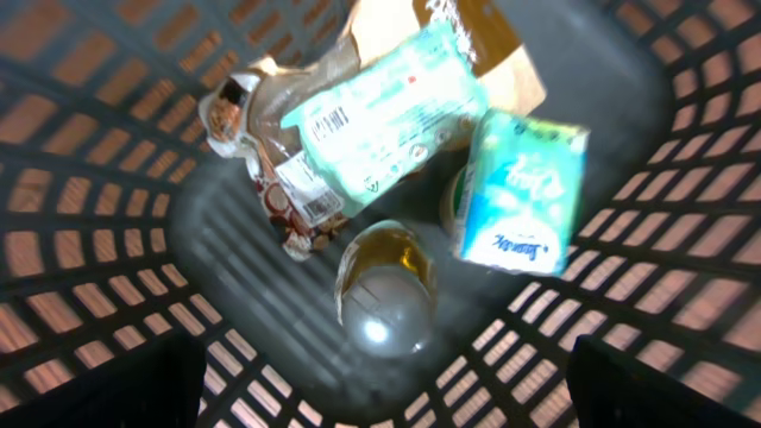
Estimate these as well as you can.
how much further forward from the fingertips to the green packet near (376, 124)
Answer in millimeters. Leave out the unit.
172
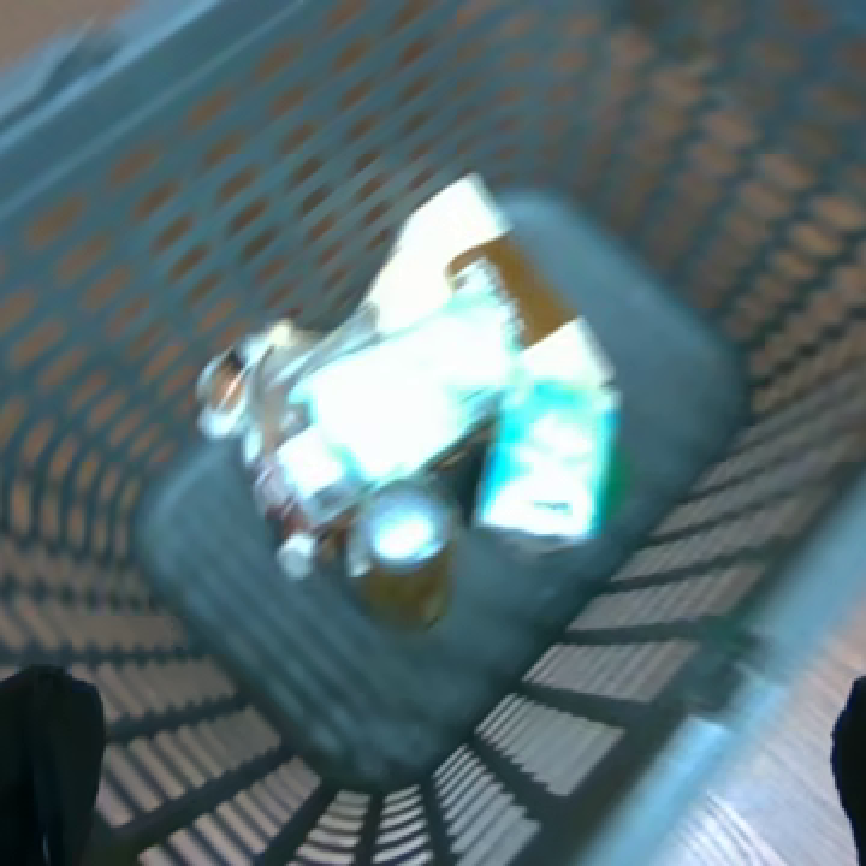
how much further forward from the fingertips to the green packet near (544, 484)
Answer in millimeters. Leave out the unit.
241
